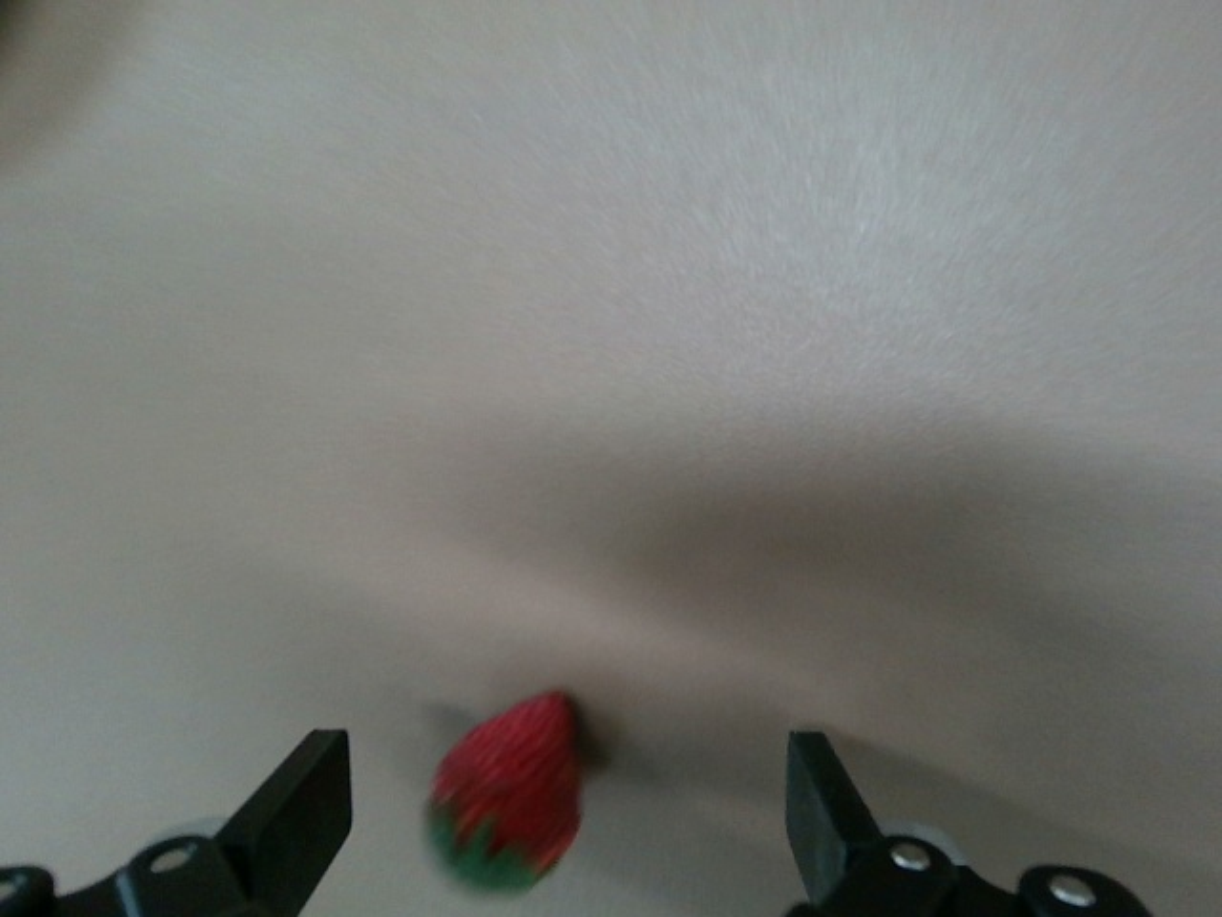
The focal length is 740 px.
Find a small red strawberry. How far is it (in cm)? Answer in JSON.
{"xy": [506, 784], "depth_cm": 14.5}
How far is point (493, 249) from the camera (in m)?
0.149
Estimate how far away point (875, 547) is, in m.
0.138
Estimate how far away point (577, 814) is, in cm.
15.6
